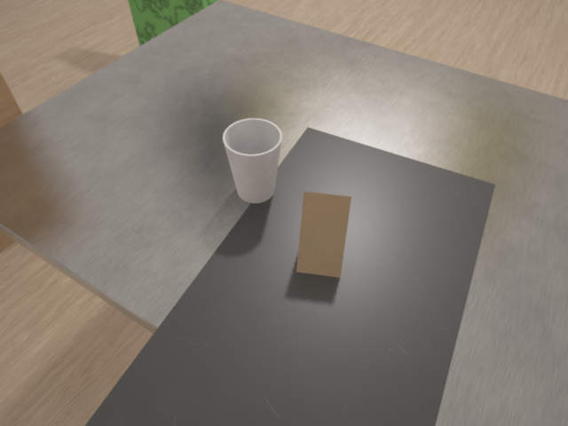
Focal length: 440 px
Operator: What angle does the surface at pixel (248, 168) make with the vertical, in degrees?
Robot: 7
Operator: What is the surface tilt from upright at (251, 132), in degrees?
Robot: 7
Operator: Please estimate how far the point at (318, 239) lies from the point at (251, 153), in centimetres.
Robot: 19
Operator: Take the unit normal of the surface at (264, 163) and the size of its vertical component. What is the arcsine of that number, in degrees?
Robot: 7
